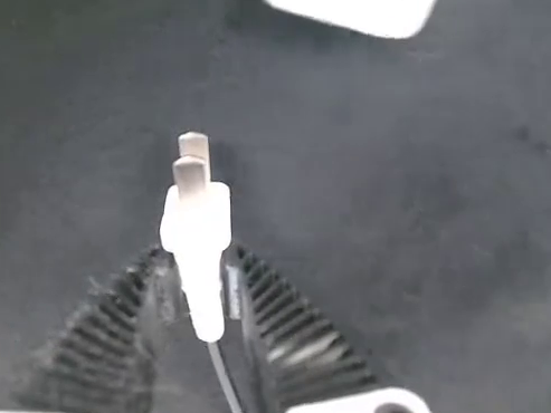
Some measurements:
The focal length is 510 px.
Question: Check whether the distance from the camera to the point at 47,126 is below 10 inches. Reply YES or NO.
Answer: YES

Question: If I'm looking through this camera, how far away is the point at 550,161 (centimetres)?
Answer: 13.8 centimetres

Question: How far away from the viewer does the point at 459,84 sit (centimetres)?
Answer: 12.6 centimetres

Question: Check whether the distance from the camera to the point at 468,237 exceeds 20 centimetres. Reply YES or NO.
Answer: NO

